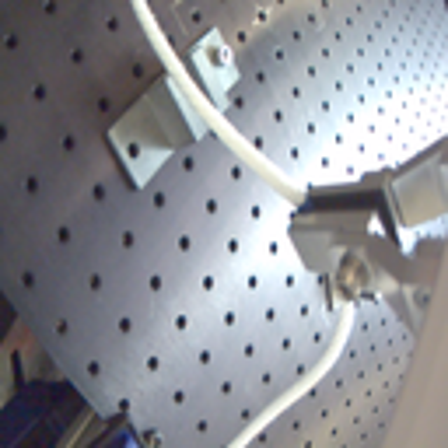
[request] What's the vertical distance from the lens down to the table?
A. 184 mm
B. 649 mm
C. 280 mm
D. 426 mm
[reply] A
